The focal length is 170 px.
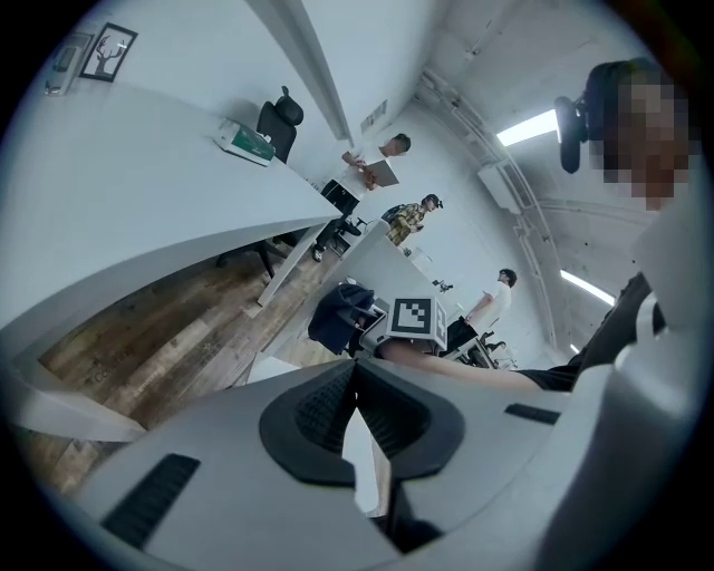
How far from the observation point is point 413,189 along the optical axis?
8.771ft

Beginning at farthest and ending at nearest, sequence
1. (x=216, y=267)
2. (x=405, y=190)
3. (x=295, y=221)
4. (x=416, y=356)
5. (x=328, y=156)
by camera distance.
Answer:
1. (x=405, y=190)
2. (x=328, y=156)
3. (x=216, y=267)
4. (x=295, y=221)
5. (x=416, y=356)

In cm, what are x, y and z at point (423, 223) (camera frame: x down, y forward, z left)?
(-106.6, 287.6, -127.2)

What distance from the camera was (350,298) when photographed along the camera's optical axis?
0.977 feet

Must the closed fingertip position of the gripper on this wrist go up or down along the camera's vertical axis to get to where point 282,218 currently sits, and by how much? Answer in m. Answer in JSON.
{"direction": "up", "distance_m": 0.159}

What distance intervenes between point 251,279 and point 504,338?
225.76 inches

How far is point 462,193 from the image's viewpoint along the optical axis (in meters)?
2.58

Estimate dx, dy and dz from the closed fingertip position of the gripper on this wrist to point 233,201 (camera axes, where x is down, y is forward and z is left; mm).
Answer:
(-159, 72, 167)

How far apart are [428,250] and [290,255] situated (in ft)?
9.45

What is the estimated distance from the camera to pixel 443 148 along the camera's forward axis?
232.2 cm

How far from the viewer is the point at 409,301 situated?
226mm

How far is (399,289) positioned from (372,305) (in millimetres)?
71

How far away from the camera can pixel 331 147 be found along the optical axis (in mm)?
1958

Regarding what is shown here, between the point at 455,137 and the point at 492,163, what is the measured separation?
814 millimetres

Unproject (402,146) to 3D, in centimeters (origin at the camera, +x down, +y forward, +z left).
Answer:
(-130.6, 133.7, -46.4)

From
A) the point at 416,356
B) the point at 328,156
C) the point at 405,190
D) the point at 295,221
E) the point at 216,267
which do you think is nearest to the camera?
the point at 416,356

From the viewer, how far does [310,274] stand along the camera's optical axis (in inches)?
63.81

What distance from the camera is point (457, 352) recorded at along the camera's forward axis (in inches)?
96.59

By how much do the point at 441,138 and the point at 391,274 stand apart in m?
3.51

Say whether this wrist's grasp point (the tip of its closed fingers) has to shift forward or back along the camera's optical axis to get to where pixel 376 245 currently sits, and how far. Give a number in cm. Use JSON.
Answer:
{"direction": "forward", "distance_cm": 18.1}

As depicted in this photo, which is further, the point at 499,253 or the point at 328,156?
the point at 499,253

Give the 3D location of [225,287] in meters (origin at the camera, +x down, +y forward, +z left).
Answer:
(0.034, 0.843, 0.747)

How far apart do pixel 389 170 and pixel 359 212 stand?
1.76 m

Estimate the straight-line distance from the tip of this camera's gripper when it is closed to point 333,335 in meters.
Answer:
0.20

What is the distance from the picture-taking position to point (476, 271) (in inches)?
121.52

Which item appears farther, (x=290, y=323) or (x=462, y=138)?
(x=462, y=138)

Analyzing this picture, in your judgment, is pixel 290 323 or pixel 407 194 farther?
pixel 407 194
